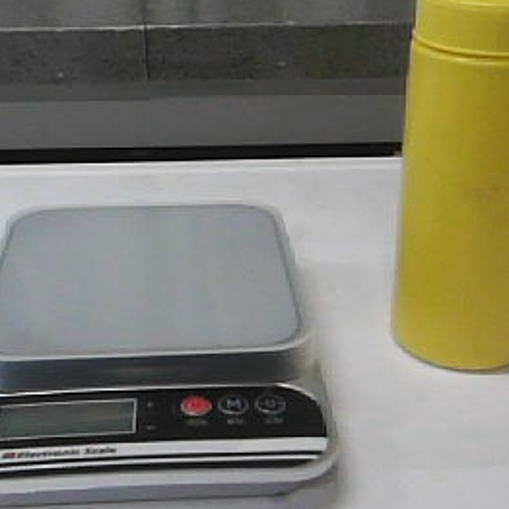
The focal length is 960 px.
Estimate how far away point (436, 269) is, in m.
0.412
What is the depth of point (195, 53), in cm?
63.6
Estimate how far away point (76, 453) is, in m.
0.344
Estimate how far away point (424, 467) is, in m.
0.364
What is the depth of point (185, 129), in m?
0.675
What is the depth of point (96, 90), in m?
0.660
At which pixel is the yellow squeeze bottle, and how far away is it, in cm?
(494, 41), 36.8 cm
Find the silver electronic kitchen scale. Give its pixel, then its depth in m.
(140, 381), 0.378 m
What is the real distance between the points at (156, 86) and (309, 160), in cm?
11.8
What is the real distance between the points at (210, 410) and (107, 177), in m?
0.302
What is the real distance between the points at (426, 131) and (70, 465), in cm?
19.6
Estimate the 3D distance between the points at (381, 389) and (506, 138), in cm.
11.7
